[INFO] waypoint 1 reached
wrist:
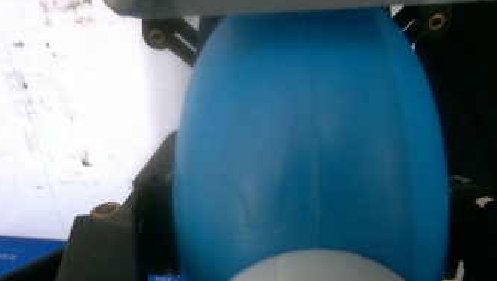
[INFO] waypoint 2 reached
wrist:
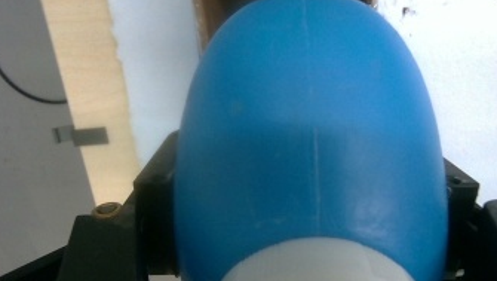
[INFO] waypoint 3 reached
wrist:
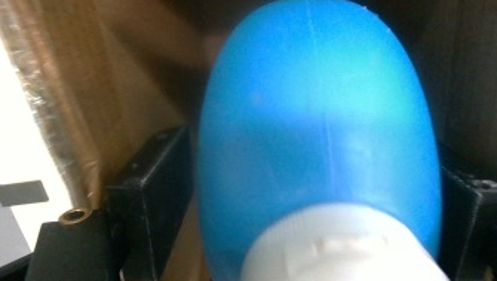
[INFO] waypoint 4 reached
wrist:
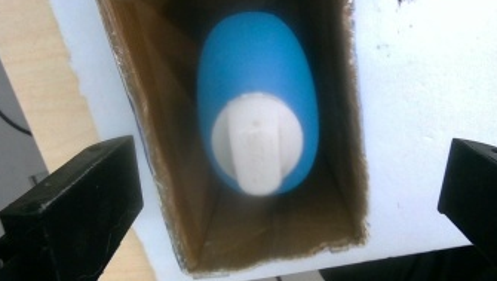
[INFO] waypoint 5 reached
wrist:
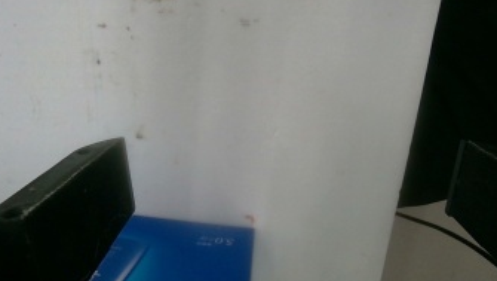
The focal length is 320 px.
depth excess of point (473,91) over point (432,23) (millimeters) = 106
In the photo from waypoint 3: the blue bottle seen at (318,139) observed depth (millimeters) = 61
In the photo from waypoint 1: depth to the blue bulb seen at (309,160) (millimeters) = 62
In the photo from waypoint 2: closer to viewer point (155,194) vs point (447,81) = point (155,194)
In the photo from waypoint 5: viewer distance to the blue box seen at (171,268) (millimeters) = 267
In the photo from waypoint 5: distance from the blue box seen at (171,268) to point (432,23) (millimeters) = 301
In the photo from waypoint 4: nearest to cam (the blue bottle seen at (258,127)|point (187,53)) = blue bottle seen at (258,127)
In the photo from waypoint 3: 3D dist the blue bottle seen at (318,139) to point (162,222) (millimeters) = 39
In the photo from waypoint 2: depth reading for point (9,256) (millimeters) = 1259
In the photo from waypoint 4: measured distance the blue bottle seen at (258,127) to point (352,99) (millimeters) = 51
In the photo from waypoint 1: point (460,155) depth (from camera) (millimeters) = 318
